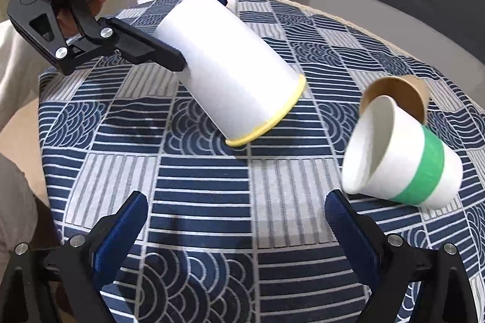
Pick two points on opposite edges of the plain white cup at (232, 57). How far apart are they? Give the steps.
True size ~ 5.5 cm
Endpoints: (194, 97), (256, 34)
Apparent size = sqrt((256 - 194)**2 + (97 - 34)**2) = 88 px
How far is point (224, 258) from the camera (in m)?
0.126
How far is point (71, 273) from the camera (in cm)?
4.8
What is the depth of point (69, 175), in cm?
16.1
